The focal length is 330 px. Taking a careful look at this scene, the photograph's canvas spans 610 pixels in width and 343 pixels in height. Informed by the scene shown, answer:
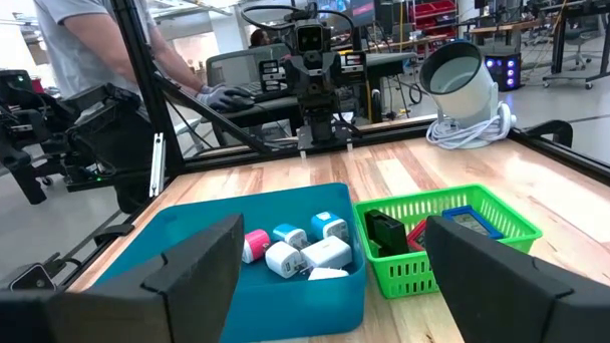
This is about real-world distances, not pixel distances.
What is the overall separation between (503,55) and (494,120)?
371.0cm

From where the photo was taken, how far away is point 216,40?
13.705 ft

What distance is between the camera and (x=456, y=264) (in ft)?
0.286

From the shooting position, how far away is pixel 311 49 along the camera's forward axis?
560 millimetres

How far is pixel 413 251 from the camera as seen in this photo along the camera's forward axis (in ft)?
1.146

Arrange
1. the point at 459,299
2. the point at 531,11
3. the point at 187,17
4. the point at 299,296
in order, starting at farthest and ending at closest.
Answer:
the point at 187,17 > the point at 531,11 > the point at 299,296 > the point at 459,299

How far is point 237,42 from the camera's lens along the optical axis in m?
4.151

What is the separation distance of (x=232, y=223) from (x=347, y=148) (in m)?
0.668

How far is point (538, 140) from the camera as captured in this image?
1.878 ft

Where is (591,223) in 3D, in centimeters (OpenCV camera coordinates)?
(32.7, 5.9, 36.8)

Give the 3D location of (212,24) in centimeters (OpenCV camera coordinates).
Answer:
(-116.7, -185.2, 411.1)

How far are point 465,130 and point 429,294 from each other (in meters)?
0.420

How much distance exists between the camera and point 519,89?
13.386ft

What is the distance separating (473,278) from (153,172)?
70.1 cm

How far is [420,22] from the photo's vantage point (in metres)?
3.779

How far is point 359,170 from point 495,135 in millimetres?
269

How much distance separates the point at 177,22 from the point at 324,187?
436.9 cm

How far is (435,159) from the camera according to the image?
61.2 centimetres

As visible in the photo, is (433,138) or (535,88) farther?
(535,88)

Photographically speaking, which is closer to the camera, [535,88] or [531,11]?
[531,11]

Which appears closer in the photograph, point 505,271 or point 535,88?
point 505,271

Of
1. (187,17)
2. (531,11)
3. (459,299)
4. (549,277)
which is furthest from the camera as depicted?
(187,17)

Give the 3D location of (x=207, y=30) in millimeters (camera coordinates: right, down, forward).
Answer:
(-1239, -1789, 4142)
